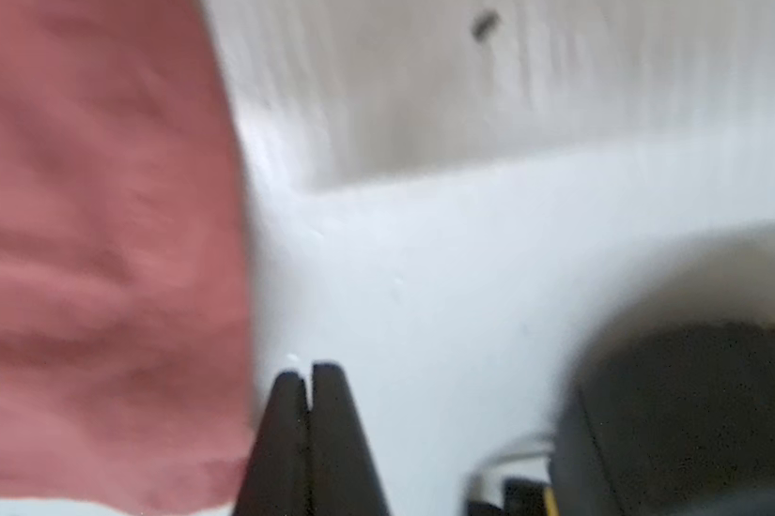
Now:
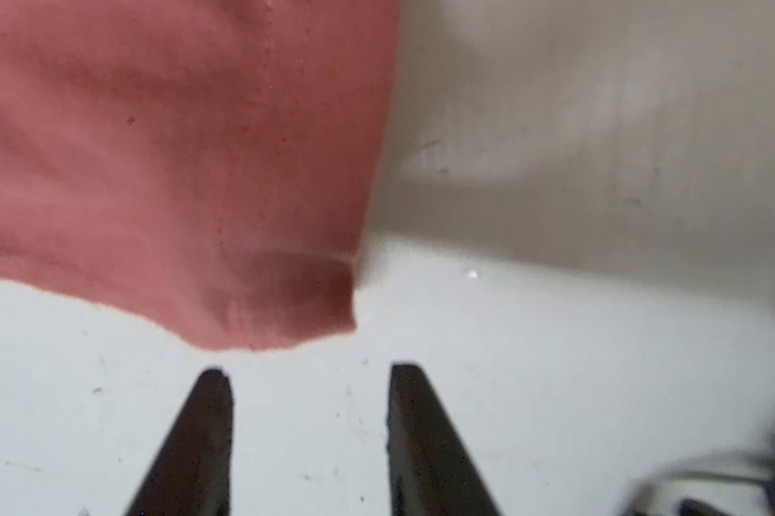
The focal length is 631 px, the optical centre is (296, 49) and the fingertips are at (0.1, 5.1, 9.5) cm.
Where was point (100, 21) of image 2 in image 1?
[3, 296]
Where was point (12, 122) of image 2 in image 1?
out of view
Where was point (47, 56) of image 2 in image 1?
out of view
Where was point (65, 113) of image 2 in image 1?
out of view
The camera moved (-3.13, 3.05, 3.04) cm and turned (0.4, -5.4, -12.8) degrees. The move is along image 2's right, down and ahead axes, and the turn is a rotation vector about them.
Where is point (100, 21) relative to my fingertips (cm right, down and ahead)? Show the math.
Same point in image 1: (3, 296)
Lens distortion: small, but non-square pixels can throw off triangulation
Depth ≈ 10.0 cm
Right of the camera = (x - centre x) × depth / focal length = (100 - 296) × 10.0 / 631 = -3.1 cm
Down from the camera = (y - centre y) × depth / focal length = (21 - 49) × 10.0 / 631 = -0.4 cm
Offset = (right, down, depth) - fingertips = (-3.1, -0.4, 10.0) - (0.1, 5.1, 9.5) = (-3.2, -5.5, 0.5) cm
Between the fingers? no
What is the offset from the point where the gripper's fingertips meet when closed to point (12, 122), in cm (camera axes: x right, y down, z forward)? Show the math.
Same point in image 1: out of view, so can't triangulate
Depth ≈ 11.0 cm
Right of the camera = (x - centre x) × depth / focal length = (12 - 296) × 11.0 / 631 = -5.0 cm
Down from the camera = (y - centre y) × depth / focal length = (122 - 49) × 11.0 / 631 = 1.3 cm
Offset = (right, down, depth) - fingertips = (-5.0, 1.3, 11.0) - (0.1, 5.1, 9.5) = (-5.1, -3.8, 1.5) cm
Between the fingers? no
